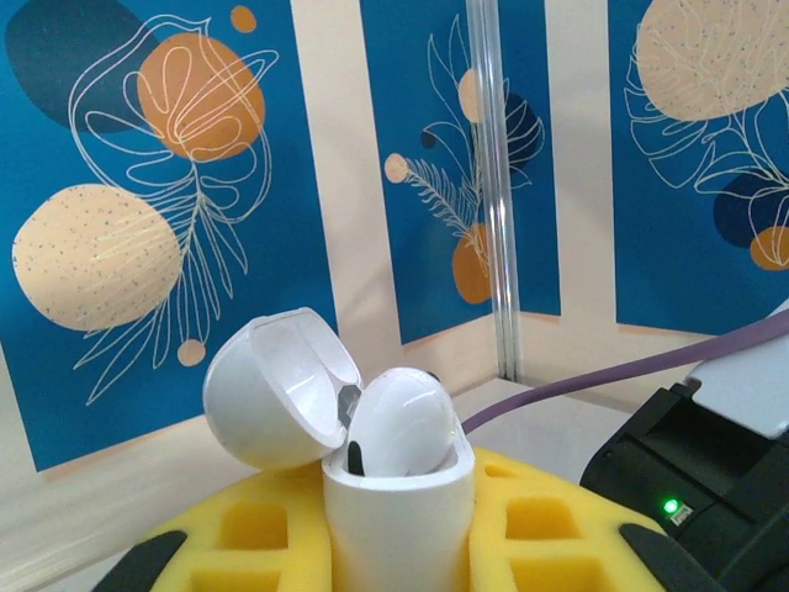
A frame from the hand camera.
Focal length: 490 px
### Width across the lid at column 269, row 418, please. [mm]
20

### So how far away from us is the white earbud at column 403, row 422 in this picture in mm?
68

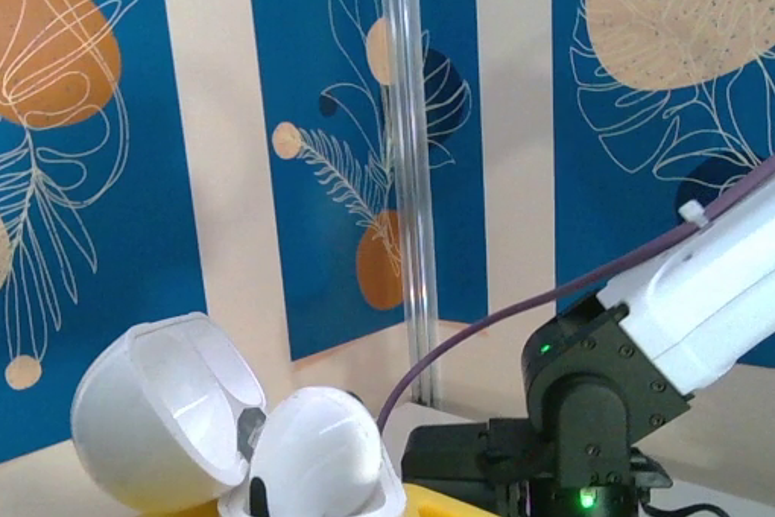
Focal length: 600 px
### So how far away from us is the lid in this picture in mm?
66

